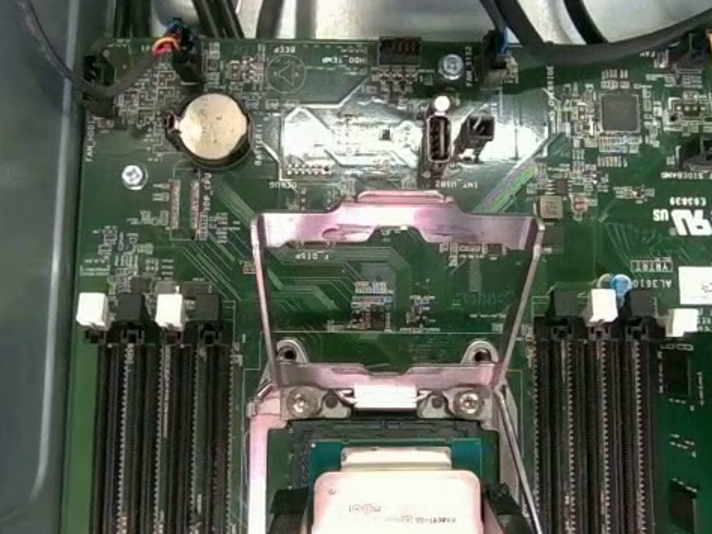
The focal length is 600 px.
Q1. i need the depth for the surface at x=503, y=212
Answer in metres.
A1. 0.178 metres

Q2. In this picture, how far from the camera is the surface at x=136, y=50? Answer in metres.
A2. 0.182 metres

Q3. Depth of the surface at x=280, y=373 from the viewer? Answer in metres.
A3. 0.169 metres

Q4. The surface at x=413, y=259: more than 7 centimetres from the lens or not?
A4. yes

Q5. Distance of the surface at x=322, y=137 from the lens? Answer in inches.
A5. 7.1 inches

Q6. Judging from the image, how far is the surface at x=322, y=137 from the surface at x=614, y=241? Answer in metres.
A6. 0.093 metres

